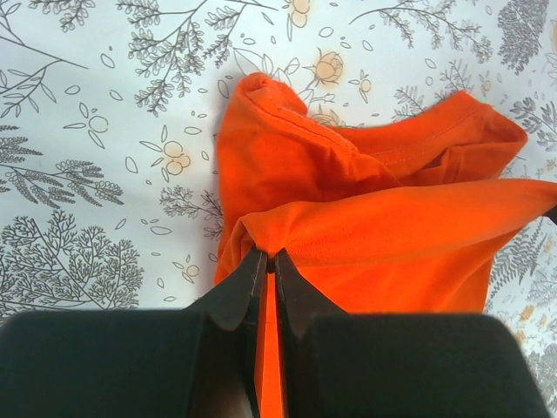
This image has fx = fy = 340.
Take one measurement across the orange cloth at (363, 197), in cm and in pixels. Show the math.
Actual span: about 18.9 cm
Opposite edges: (220, 185), (540, 214)
Apparent span = sqrt((540 - 220)^2 + (214 - 185)^2) = 321 px
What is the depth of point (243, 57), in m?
0.182
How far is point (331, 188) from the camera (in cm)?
20.2
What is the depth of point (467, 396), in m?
0.028
